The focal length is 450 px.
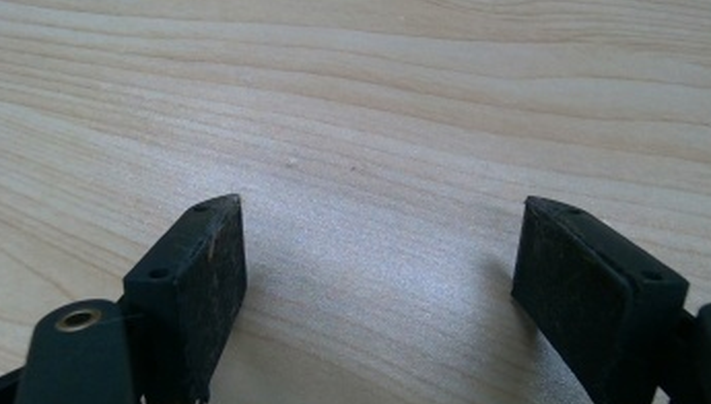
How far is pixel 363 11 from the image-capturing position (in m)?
0.15

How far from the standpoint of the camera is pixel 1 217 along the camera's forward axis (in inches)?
4.41

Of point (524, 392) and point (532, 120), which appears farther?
point (532, 120)

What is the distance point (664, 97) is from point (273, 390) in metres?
0.14

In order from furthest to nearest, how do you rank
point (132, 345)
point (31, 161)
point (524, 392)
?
point (31, 161) → point (524, 392) → point (132, 345)

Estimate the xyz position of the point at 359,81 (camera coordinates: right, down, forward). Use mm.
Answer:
(1, -37, 139)

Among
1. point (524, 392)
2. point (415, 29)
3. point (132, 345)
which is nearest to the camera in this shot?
point (132, 345)

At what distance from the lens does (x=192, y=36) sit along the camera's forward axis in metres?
0.15

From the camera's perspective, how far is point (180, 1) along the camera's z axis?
0.15 meters

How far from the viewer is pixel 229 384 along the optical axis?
0.309 feet

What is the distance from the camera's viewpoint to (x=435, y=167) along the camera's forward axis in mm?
123

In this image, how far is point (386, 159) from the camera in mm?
125

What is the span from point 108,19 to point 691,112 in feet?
0.62

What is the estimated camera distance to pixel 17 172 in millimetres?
119

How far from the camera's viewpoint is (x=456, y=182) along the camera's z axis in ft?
0.40

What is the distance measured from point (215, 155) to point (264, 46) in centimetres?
4.4

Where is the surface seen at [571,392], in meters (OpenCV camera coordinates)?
(0.046, 0.041, 0.096)

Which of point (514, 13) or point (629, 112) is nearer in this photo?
point (629, 112)

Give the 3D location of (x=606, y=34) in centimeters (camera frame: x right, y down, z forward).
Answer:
(8.4, -5.6, 15.3)

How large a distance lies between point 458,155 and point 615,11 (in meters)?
0.09

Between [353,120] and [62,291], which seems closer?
[62,291]

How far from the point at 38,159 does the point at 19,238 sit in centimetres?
2.4
